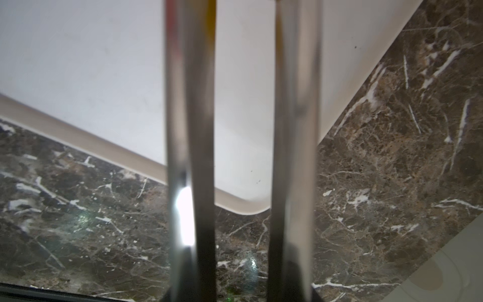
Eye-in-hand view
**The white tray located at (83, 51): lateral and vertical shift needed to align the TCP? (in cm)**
11.4 cm to the left / 9.3 cm up

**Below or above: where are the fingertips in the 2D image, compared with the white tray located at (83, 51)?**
below

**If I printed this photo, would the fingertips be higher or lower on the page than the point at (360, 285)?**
higher

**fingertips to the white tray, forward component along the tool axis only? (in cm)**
7.4 cm

